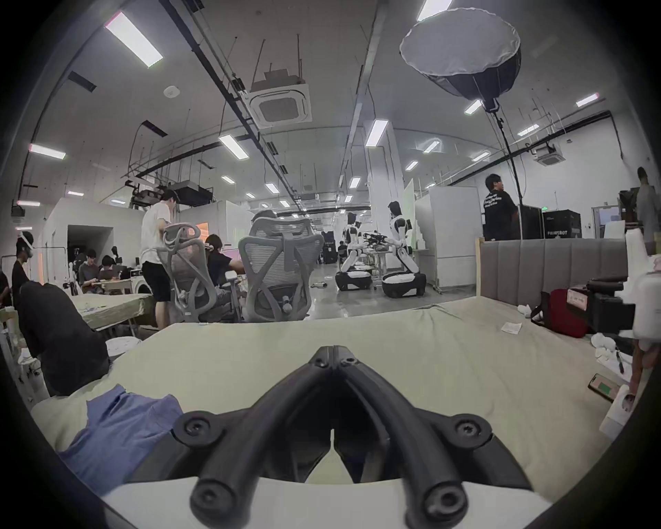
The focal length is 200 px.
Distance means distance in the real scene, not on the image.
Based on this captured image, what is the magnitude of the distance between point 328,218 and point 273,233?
6900mm

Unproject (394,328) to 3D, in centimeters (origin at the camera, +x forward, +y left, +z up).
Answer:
(80.9, -28.2, -27.8)

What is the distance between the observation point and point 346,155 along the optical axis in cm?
603.4

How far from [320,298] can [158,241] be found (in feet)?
8.88

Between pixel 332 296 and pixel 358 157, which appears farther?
pixel 358 157

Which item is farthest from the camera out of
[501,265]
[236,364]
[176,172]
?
[176,172]

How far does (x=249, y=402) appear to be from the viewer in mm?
392

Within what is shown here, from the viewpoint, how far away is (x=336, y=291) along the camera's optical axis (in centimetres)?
385.8

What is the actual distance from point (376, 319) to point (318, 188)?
825.1 centimetres

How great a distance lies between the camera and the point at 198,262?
3.991 feet

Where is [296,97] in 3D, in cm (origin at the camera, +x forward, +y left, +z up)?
(223.5, 51.5, 253.4)

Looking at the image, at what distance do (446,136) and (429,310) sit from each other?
767.3 centimetres

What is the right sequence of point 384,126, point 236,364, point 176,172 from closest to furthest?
point 236,364, point 384,126, point 176,172

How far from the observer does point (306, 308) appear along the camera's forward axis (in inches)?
52.54

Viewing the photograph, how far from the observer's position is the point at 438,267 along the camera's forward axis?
9.532ft

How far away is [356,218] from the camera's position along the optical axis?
155.39 inches

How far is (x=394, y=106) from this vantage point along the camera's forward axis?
4103 millimetres

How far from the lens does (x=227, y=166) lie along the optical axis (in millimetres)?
6113

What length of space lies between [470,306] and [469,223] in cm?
257.3

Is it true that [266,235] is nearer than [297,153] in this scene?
Yes

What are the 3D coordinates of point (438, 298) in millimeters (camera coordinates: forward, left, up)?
(2604, -1593, -488)

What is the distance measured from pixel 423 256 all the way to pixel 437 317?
291.1 centimetres

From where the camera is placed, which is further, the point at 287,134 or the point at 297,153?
the point at 297,153
